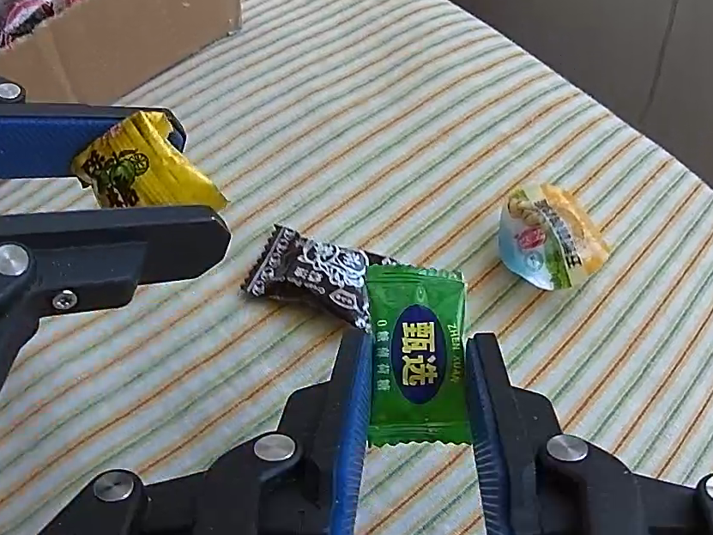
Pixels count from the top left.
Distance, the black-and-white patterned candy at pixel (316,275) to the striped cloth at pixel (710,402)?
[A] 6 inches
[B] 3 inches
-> [A] 6 inches
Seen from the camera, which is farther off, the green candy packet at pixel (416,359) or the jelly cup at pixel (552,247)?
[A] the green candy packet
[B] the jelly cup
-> [B] the jelly cup
